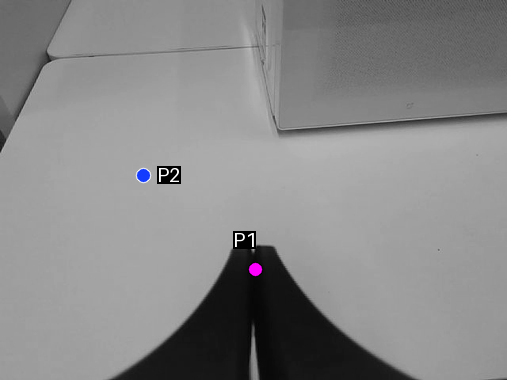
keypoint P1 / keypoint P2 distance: 408 mm
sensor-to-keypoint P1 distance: 101 mm
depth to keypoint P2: 486 mm
